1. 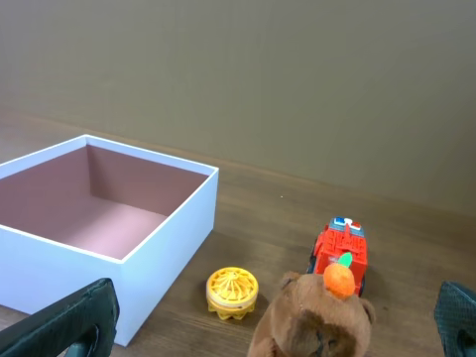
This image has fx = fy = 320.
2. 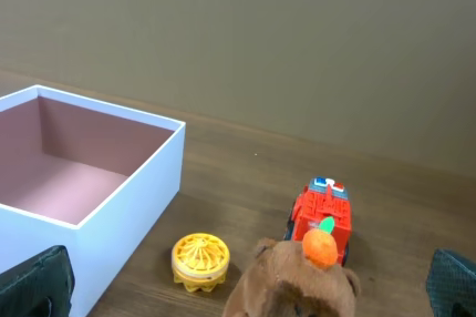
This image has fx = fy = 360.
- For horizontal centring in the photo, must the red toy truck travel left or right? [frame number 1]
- left
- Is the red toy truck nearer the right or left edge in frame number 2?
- right
